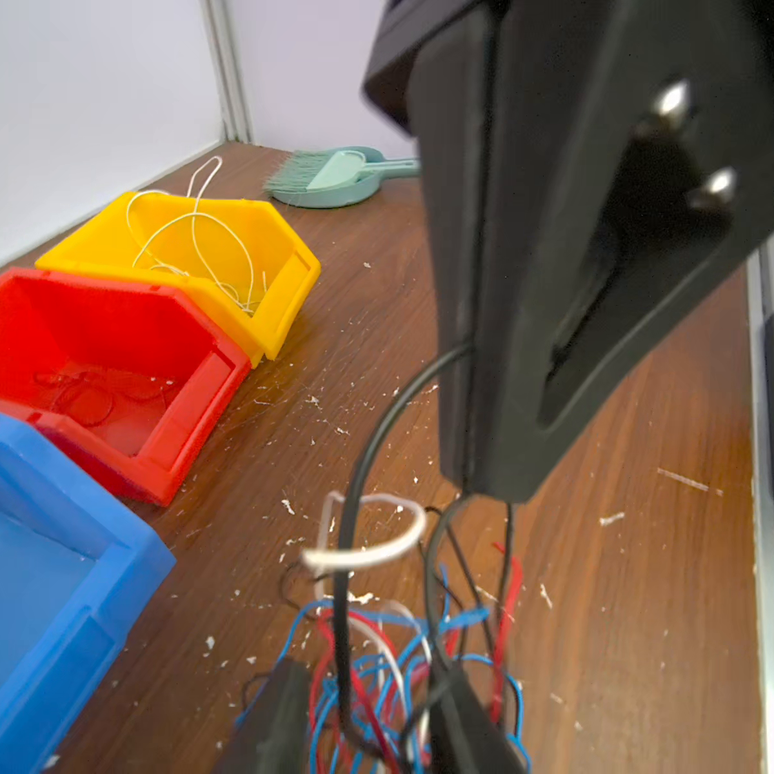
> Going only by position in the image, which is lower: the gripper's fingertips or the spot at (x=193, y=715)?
The spot at (x=193, y=715).
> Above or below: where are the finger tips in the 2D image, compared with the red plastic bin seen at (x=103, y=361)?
Below.
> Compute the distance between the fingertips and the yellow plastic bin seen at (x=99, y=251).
About 395 millimetres.
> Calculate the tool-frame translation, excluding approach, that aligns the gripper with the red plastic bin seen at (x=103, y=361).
Left by 214 millimetres, then down by 34 millimetres.
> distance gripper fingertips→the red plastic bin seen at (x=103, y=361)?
About 355 millimetres.
